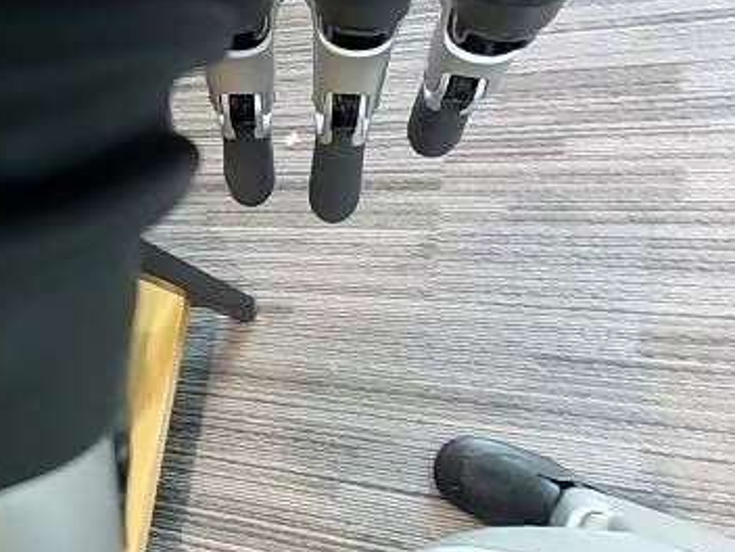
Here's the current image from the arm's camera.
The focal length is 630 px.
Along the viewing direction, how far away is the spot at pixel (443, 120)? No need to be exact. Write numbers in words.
one hundred fifty-four millimetres
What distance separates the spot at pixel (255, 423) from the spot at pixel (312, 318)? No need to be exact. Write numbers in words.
one hundred sixteen millimetres
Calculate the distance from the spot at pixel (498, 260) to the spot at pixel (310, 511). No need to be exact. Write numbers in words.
two hundred ninety millimetres
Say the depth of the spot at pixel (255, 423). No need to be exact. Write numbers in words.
six hundred thirty millimetres
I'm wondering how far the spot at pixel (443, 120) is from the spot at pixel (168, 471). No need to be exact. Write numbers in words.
five hundred eighty-six millimetres
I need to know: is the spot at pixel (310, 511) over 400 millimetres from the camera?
yep
